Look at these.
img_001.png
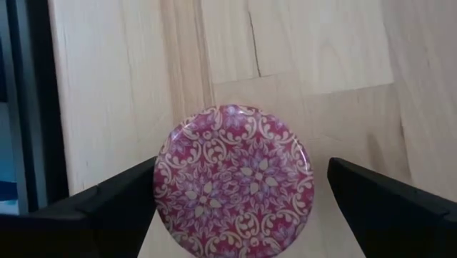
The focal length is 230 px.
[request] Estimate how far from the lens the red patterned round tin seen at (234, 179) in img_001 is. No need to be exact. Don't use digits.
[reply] Eight centimetres.
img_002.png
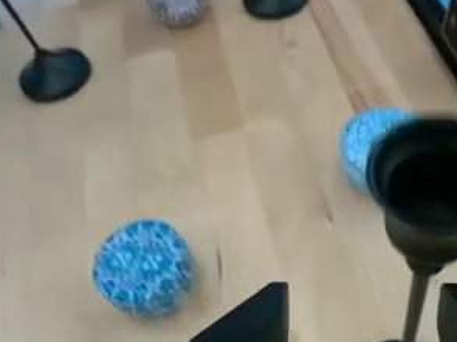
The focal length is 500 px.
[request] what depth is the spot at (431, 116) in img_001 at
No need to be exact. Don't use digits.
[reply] Eleven centimetres.
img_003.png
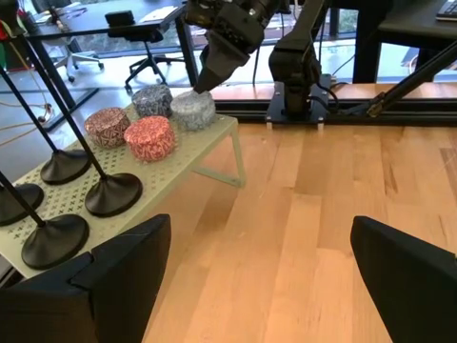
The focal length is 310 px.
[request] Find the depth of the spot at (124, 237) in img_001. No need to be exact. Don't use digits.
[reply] Seven centimetres.
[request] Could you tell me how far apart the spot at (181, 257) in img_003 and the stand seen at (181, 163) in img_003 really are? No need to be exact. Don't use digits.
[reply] Fifteen centimetres.
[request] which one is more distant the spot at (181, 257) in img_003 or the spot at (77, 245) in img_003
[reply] The spot at (181, 257) in img_003.
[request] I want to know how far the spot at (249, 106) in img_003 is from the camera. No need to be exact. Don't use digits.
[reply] Seventy-three centimetres.
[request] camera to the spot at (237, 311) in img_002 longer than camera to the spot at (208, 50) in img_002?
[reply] No.
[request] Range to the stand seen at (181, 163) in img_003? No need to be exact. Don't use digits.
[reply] Forty centimetres.
